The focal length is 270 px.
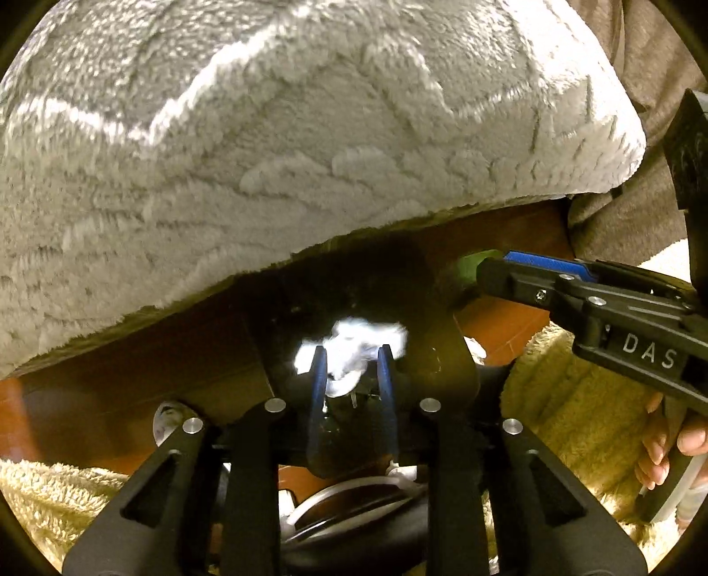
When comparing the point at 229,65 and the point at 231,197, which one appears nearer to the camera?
the point at 229,65

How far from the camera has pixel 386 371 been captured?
10.2 cm

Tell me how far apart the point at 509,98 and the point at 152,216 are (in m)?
0.130

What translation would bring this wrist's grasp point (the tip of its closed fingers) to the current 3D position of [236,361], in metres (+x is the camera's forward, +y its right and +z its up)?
(0.275, -0.193, -0.088)

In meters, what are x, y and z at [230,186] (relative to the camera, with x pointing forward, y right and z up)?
(0.069, -0.036, 0.029)

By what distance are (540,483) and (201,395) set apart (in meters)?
0.461

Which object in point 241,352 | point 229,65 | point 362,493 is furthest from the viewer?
point 241,352

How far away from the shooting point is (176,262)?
0.085 m

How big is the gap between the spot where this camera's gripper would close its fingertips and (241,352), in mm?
345

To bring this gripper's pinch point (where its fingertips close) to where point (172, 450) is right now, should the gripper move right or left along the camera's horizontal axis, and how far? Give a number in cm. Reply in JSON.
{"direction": "left", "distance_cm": 5.0}

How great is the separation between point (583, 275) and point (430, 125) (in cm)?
10.6

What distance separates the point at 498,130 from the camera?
93mm

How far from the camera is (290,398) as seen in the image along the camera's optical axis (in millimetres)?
86

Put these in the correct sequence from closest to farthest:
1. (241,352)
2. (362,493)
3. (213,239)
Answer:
(213,239)
(362,493)
(241,352)

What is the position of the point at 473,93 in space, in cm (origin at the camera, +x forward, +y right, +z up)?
(6.9, 4.0, 6.5)

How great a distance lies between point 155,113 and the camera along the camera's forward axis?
37 millimetres

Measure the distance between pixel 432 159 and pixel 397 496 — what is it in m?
0.375

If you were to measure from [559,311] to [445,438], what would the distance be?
0.066 meters

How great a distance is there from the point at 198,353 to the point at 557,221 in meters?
1.127

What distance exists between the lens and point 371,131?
7.4 centimetres

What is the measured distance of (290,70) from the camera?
46 millimetres

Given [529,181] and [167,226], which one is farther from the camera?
[529,181]

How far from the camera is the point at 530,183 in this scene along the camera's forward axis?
16.2 centimetres

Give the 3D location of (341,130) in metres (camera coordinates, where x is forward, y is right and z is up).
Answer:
(0.069, -0.004, 0.044)

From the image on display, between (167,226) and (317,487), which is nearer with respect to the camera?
(167,226)

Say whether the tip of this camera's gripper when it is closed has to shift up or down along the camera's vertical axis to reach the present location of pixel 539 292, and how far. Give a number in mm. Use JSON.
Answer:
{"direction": "up", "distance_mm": 32}

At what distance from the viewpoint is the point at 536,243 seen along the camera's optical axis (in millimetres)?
692
